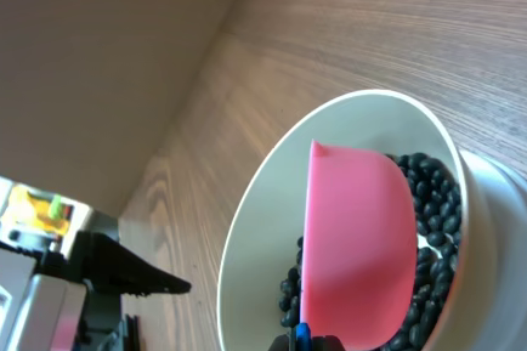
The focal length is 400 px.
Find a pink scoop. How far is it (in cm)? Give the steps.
Location: (360, 218)
Opposite edges: (304, 244), (416, 251)
Apparent size = √((416 - 304)² + (251 - 244)²) = 112 px
Actual size ≈ 3.6 cm
Depth = focal length · actual size / apparent size = 400 · 3.6 / 112 = 12.9 cm
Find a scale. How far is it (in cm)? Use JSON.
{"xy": [522, 320], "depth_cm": 17.6}
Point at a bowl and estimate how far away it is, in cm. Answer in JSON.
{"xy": [379, 120], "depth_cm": 21.5}
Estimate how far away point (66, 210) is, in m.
2.16
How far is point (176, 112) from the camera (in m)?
0.86
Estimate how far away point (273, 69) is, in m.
0.55
